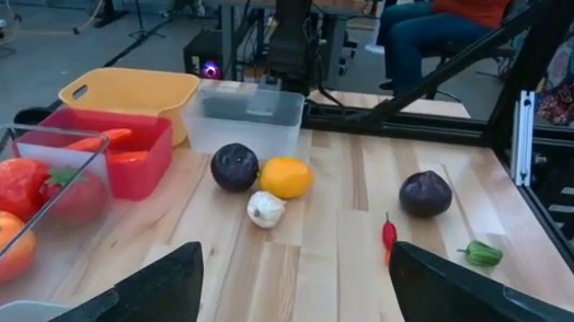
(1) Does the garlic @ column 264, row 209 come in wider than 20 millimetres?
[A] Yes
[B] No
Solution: [A] Yes
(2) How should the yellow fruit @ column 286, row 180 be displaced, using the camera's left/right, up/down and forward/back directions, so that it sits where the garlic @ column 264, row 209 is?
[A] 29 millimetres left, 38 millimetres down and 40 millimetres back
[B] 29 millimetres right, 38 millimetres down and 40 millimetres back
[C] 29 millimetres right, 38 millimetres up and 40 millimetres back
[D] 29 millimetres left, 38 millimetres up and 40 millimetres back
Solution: [A] 29 millimetres left, 38 millimetres down and 40 millimetres back
